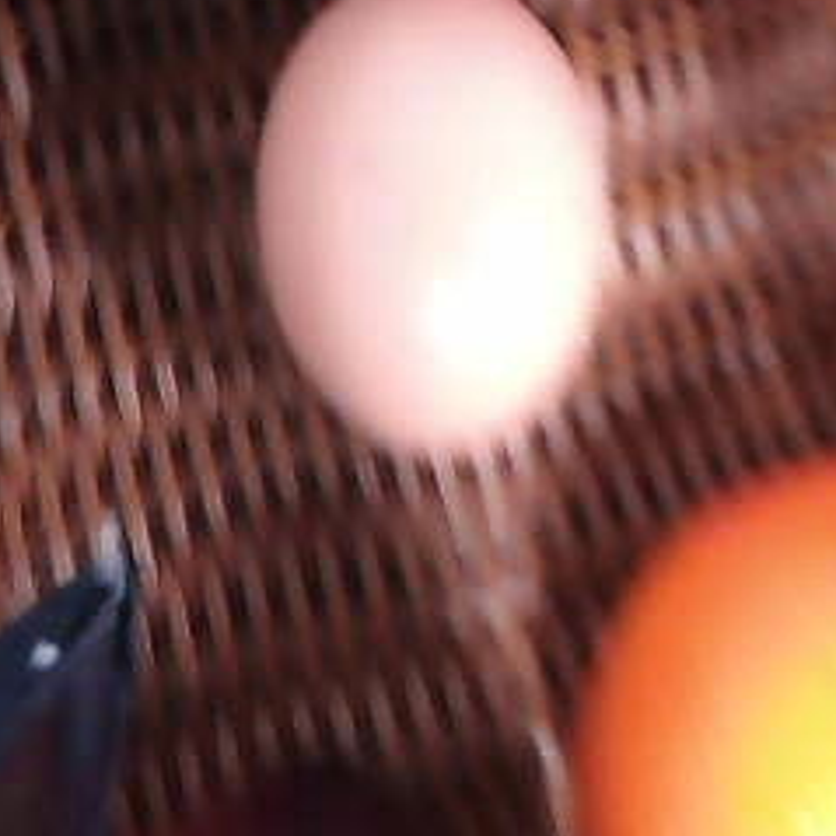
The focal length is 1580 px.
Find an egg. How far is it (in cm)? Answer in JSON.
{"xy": [431, 155], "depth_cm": 18.5}
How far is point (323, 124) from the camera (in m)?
0.188
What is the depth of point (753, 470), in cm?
22.7
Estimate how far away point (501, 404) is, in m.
0.188
